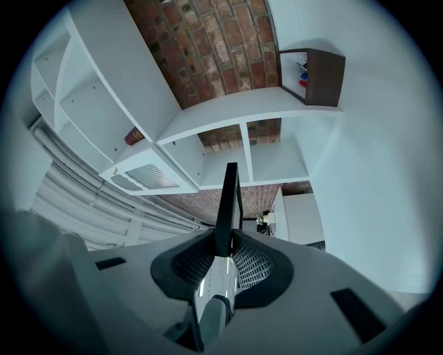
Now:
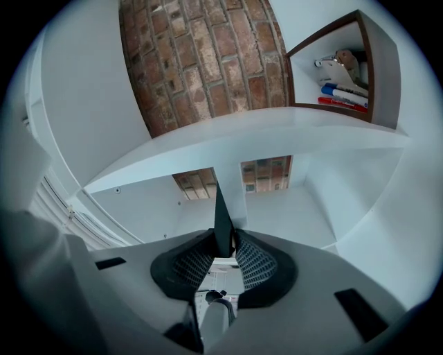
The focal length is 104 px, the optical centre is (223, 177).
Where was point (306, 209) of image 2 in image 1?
[289, 155]
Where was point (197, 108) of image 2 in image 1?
[214, 85]
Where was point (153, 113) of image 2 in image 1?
[178, 89]
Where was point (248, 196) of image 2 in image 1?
[252, 149]
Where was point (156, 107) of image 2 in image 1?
[180, 85]
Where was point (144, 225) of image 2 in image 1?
[188, 165]
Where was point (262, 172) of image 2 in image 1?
[262, 131]
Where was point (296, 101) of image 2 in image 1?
[282, 84]
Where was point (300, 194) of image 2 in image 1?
[287, 146]
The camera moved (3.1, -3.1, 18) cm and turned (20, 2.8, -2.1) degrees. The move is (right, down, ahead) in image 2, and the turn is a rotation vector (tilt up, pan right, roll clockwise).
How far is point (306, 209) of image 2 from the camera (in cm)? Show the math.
Match in image 1: (289, 155)
Lens distortion: too large to triangulate
Estimated depth: about 25.2 cm
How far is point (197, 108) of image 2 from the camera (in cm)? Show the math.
Match in image 1: (214, 85)
Lens distortion: too large to triangulate
Estimated depth: about 27.9 cm
